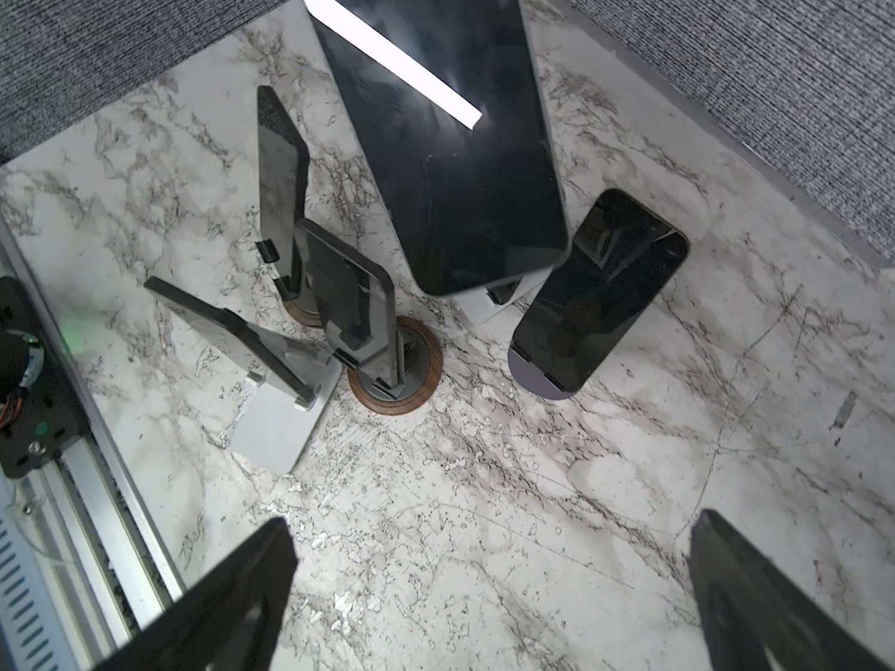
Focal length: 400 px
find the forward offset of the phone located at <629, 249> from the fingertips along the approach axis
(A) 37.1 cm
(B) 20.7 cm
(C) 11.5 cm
(B) 20.7 cm
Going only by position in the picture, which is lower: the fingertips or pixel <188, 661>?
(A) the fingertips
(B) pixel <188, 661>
(B) pixel <188, 661>
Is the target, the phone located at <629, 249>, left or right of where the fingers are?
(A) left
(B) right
(B) right
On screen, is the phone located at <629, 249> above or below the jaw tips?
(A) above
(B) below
(A) above
